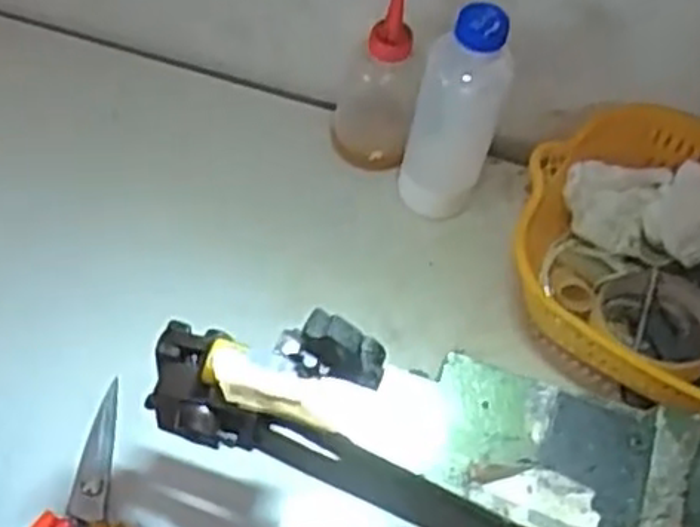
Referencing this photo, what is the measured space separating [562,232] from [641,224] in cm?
5.8

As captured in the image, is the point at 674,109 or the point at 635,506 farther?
the point at 674,109

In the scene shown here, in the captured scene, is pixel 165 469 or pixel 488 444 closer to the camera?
pixel 488 444

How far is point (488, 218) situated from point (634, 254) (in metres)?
0.109

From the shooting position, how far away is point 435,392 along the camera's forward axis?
0.429 m

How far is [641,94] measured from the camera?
684 mm

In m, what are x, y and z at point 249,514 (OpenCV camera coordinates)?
(-0.063, 0.158, 0.579)

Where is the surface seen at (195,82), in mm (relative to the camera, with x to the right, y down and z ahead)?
(-132, -153, 799)

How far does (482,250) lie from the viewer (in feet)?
2.273

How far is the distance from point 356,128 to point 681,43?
0.238 meters

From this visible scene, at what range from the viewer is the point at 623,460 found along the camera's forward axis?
41.8 cm

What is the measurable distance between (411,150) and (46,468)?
335 mm

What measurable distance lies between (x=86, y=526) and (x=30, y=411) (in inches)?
4.05

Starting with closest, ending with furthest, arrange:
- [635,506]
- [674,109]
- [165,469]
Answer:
[635,506]
[165,469]
[674,109]

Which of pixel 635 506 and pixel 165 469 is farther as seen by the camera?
pixel 165 469

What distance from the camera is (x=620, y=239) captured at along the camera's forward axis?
2.251 ft

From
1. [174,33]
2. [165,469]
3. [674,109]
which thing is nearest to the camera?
[165,469]

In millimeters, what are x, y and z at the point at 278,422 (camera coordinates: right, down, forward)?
(-33, 73, 424)

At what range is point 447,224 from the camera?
719 millimetres

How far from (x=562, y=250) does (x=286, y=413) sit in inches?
13.30

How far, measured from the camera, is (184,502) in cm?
58.2

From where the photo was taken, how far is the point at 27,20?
2.688 ft

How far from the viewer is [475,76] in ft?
2.049
